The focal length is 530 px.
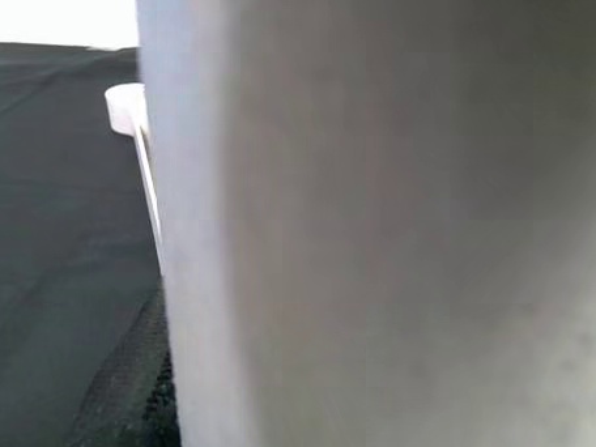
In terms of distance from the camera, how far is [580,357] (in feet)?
0.198

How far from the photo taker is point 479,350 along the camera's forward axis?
0.059m

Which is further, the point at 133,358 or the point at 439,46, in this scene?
the point at 133,358

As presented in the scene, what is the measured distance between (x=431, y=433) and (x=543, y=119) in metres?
0.038

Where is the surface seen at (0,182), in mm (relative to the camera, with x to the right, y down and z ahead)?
(-230, -32, 400)

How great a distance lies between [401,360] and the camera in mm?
60

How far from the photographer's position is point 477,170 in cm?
5.1

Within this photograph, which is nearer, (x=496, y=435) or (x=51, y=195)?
(x=496, y=435)

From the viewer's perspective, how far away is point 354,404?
63mm

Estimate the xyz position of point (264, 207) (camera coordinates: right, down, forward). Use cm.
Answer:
(-0.4, -0.2, 5.5)

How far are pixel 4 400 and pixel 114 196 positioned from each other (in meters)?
0.176

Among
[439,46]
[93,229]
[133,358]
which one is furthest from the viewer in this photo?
[93,229]

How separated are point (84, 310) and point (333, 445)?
25.7 cm

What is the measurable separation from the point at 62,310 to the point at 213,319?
260 millimetres

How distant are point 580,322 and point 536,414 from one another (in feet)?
0.043

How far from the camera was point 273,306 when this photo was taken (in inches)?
2.34

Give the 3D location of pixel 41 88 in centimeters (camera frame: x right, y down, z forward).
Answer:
(-28.7, -15.1, 57.4)

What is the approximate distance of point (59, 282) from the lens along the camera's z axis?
0.308 metres

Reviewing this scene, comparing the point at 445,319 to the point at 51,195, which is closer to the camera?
the point at 445,319

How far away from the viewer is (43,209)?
0.372m

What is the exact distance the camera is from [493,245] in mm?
54

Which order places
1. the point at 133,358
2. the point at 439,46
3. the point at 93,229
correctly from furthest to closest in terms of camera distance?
the point at 93,229, the point at 133,358, the point at 439,46
